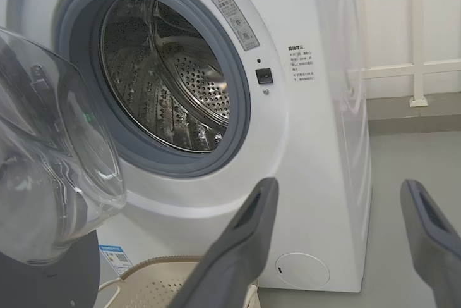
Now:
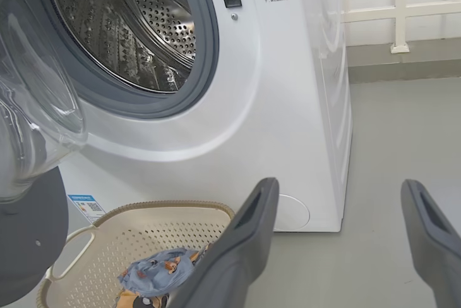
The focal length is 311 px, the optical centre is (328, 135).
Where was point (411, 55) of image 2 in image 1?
[429, 109]
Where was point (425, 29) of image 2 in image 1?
[443, 83]
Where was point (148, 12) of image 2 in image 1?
[185, 74]
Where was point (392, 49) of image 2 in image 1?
[411, 102]
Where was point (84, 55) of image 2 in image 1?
[127, 118]
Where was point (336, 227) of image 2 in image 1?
[357, 287]
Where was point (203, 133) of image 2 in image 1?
[230, 192]
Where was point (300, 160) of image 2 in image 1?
[322, 222]
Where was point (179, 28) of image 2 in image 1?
[212, 89]
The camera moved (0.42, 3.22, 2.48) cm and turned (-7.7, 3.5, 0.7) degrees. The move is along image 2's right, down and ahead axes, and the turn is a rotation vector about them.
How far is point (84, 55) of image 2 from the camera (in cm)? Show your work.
In image 1: (127, 118)
Lens distortion: too large to triangulate
Depth ≈ 48.8 cm
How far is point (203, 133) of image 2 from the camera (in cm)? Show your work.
In image 1: (230, 192)
Lens distortion: small
Without the rotation = (230, 192) rotated by (7.7, -3.5, -0.7) degrees = (211, 152)
Shift in y = 152 - 133 = 19 px
Pixels from centre = 152 - 135 = 17 px
Depth = (focal length · move down - pixels from centre · move ahead) / shift = (311 · 3.22 - 17 · 2.48) / 19 = (1001.42 - 42.16) / 19 = 959.26 / 19 = 50.5 cm
